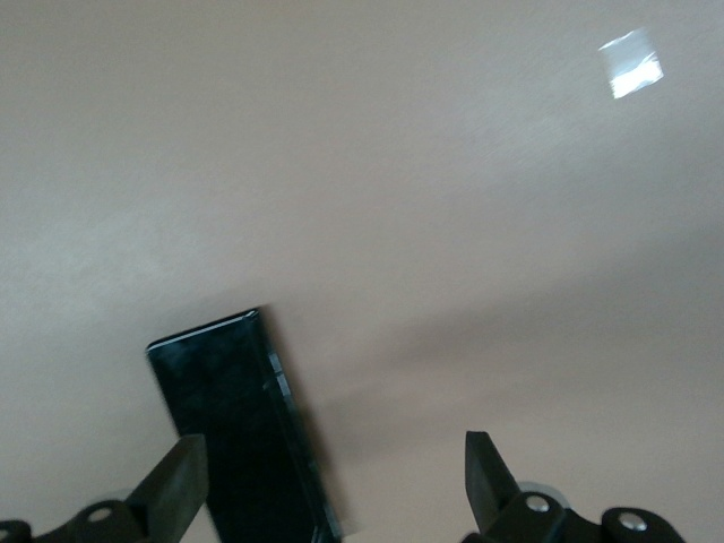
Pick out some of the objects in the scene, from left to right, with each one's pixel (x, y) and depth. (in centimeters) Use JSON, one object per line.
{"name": "black smartphone", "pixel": [223, 380], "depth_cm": 25.5}
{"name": "clear plastic tape piece", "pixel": [634, 65], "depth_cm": 24.0}

